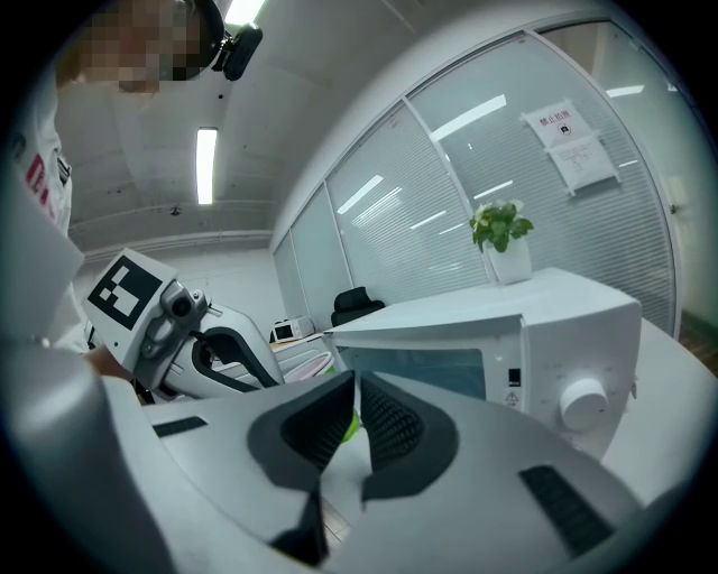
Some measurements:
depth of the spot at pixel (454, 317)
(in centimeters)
17.5 cm.

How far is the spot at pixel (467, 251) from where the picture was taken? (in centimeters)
84.5 cm.

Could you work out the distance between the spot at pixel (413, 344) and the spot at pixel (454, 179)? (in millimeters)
1024 mm.

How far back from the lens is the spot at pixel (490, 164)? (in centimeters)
64.7 cm.

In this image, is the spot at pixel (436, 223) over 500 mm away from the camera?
Yep.

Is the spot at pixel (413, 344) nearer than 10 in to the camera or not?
Yep.

